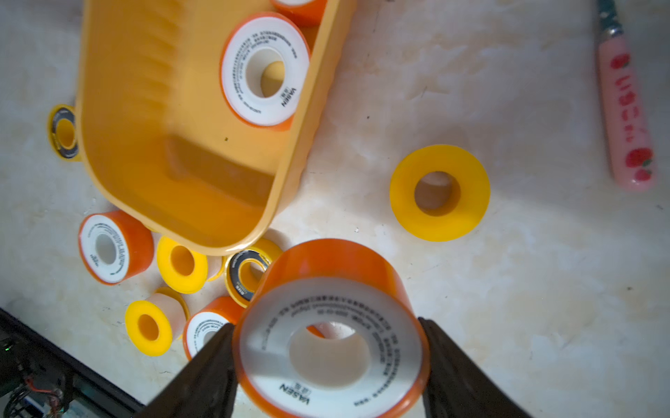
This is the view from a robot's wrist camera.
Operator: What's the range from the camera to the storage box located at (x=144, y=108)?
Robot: About 0.198 meters.
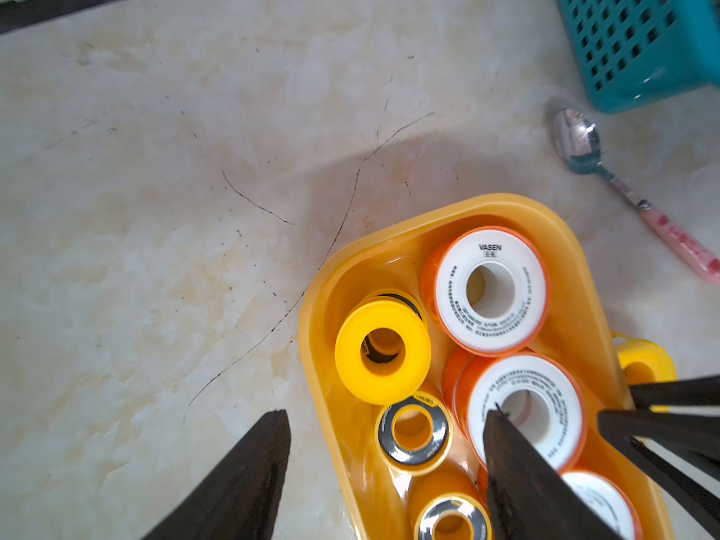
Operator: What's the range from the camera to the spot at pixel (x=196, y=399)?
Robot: About 0.223 meters.
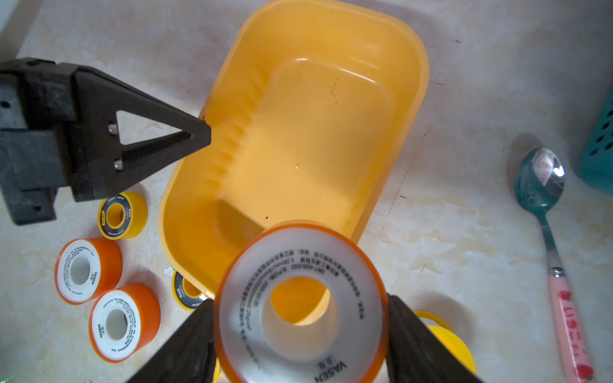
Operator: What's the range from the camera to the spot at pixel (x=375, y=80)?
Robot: About 0.231 meters.
